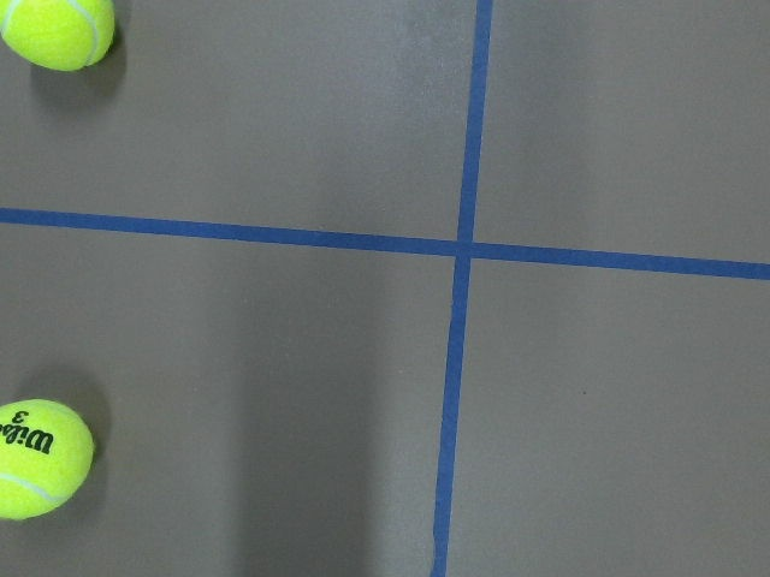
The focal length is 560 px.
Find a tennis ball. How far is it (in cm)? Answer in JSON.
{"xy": [46, 441], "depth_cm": 31.7}
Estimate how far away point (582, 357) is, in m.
0.350
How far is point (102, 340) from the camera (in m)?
0.371
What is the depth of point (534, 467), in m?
0.350
